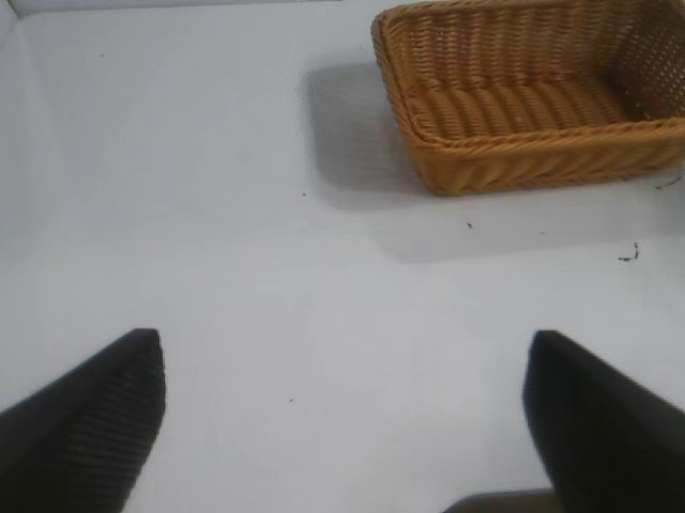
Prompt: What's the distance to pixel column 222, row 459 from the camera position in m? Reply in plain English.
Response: 0.326 meters from the camera.

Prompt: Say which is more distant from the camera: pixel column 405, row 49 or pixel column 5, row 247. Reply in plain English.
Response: Pixel column 405, row 49 is the farther one.

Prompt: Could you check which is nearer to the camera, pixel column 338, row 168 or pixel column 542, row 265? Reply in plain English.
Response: Pixel column 542, row 265.

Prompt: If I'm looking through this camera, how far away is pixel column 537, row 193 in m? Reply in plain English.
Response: 0.450 meters or so.

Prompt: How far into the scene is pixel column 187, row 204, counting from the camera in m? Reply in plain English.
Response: Roughly 0.447 meters from the viewpoint.

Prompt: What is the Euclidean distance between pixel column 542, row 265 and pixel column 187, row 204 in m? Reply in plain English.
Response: It comes to 0.279 meters.

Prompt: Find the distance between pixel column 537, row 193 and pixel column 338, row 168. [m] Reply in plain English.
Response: It's about 0.165 meters.

